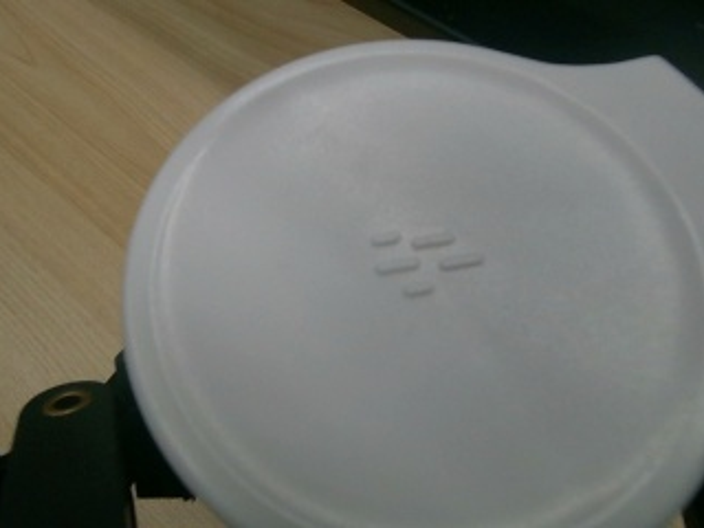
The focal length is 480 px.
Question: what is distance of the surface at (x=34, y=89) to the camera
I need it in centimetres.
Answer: 23.7

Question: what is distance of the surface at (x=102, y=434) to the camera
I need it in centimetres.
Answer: 6.5

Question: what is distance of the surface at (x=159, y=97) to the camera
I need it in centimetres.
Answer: 23.7

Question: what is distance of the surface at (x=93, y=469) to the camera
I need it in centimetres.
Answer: 5.9

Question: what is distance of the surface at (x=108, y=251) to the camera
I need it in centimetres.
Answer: 20.1

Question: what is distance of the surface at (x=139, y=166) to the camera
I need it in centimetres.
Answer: 22.0

